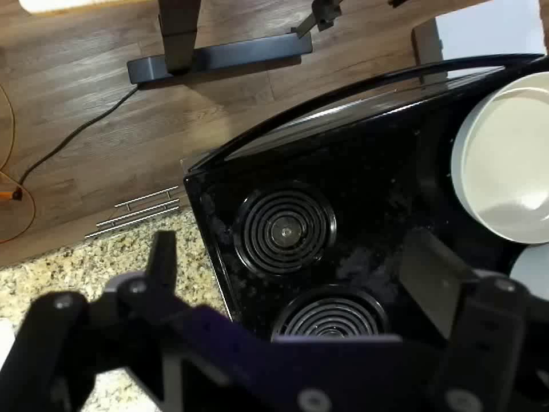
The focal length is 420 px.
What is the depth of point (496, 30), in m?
1.477
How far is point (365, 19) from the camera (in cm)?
158.9
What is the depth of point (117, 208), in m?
1.544
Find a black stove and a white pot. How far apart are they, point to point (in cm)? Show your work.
Black stove: at (377, 189), depth ≈ 71.7 cm
White pot: at (525, 157), depth ≈ 74.0 cm
Gap across the image ≈ 27.7 cm
Depth gap = 74.0 − 71.7 = 2.3 cm
Distance = √(gap across the image² + depth gap²) = √(27.7² + 2.3²) = 27.8 cm
